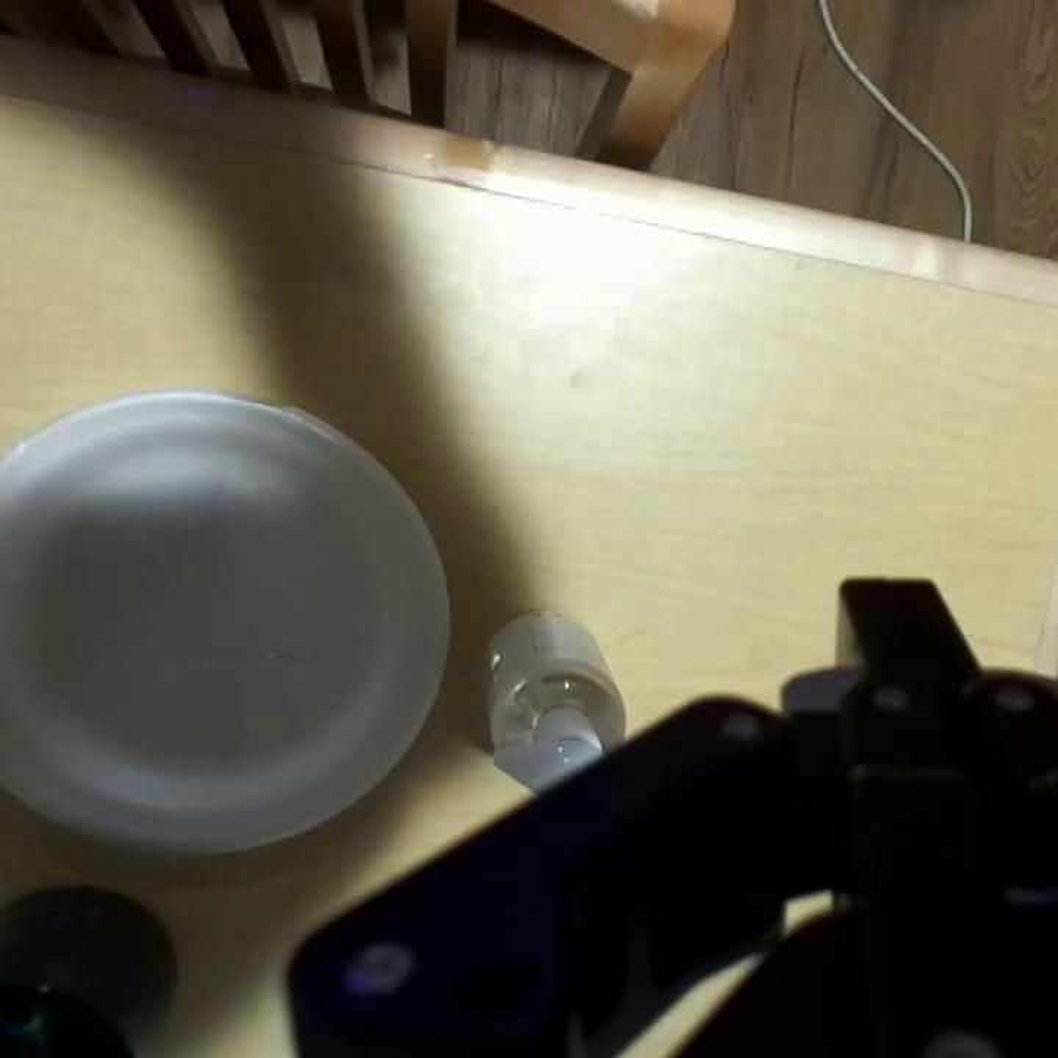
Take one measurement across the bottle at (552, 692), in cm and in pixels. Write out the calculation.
Physical size ~ 5.3 cm
Edges: (490, 721), (606, 669)
Apparent size = sqrt((606 - 490)**2 + (721 - 669)**2) = 127 px
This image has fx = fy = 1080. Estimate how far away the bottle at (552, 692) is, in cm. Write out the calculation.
Distance = focal length * physical size / apparent size = 1080 * 5.3 / 127 = 45.1 cm
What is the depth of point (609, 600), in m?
0.56
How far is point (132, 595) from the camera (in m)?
0.49
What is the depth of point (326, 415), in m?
0.51
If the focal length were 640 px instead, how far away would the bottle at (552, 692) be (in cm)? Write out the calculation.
Distance = focal length * physical size / apparent size = 640 * 5.3 / 127 = 26.7 cm
